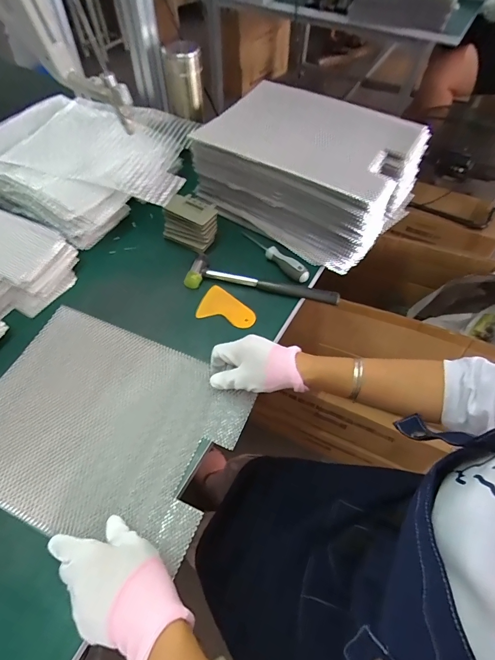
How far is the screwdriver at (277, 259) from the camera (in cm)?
60.0
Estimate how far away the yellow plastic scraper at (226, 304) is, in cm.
55.6
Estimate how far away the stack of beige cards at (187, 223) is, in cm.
61.4
